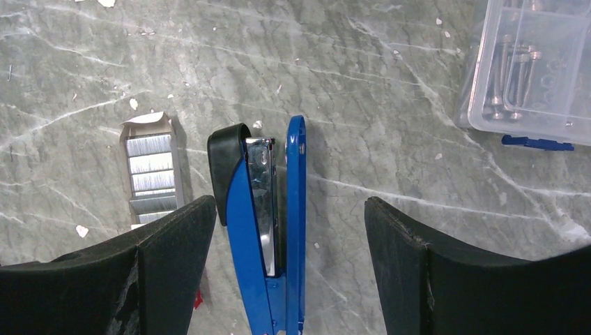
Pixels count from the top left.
1. Need the left-right offset of the blue stapler wrt the fingertips. Use cm. Use a full sentence.
The lateral shift required before the jaws line up with the blue stapler is 1.6 centimetres to the left.
2. Measured only along the gripper's pointing direction, how far away from the fingertips is the blue stapler in cm? Use a full sentence.
For the fingertips to be even with the blue stapler, the arm must advance 0.9 centimetres.
